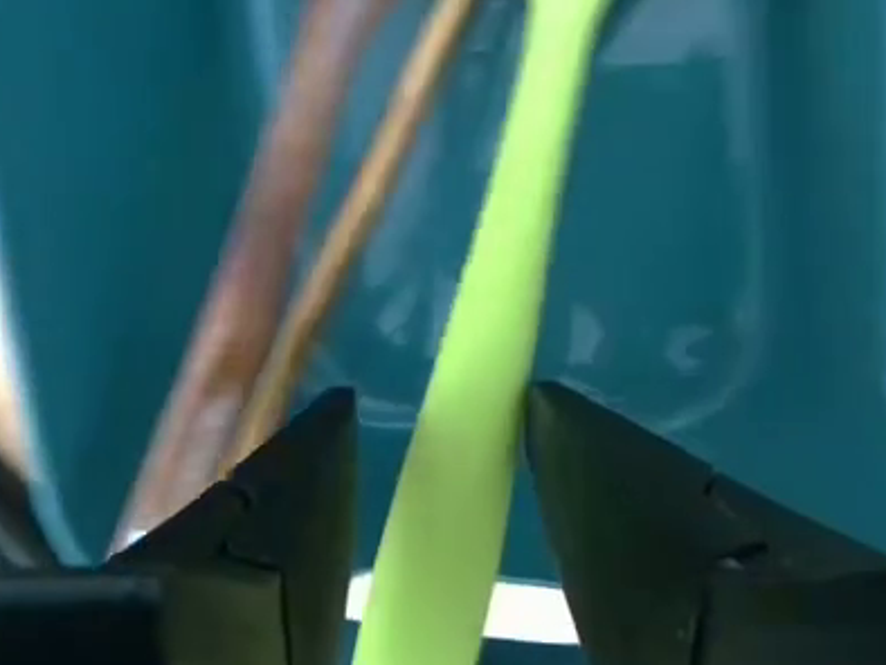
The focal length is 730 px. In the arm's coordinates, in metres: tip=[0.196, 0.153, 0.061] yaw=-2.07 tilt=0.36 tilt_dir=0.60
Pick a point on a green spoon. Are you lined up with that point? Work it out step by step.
Green spoon: at (527, 228)
Spot straight below the gripper: (435, 407)
Gap right in the image ~ 0.012 m
Gap up in the image ~ 0.027 m
Image right, in the arm's axes = (cos(yaw), sin(yaw)) = (cos(-2.07), sin(-2.07)) = (-0.479, -0.878)
Image up, in the arm's axes = (-sin(yaw), cos(yaw)) = (0.878, -0.479)
Move = gap right * image right + gap up * image up = 0.012 * (-0.479, -0.878) + 0.027 * (0.878, -0.479) = (0.018, -0.023) m
New position = tip + move = (0.196, 0.153) + (0.018, -0.023) = (0.214, 0.130) m
Distance to move = sqrt(0.018**2 + (-0.023)**2) = 0.029 m
Lined up (within 0.02 m)? 0.029 >= 0.02, so no
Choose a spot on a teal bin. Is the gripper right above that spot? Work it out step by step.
Teal bin: at (767, 275)
Spot straight below the gripper: (435, 407)
Gap right in the image ~ 0.055 m
Gap up in the image ~ 0.012 m
Image right, in the arm's axes = (cos(yaw), sin(yaw)) = (cos(-2.07), sin(-2.07)) = (-0.479, -0.878)
Image up, in the arm's axes = (-sin(yaw), cos(yaw)) = (0.878, -0.479)
Move = gap right * image right + gap up * image up = 0.055 * (-0.479, -0.878) + 0.012 * (0.878, -0.479) = (-0.016, -0.054) m
New position = tip + move = (0.196, 0.153) + (-0.016, -0.054) = (0.180, 0.099) m
Distance to move = sqrt((-0.016)**2 + (-0.054)**2) = 0.056 m
Lined up (within 0.02 m)? 0.056 >= 0.02, so no
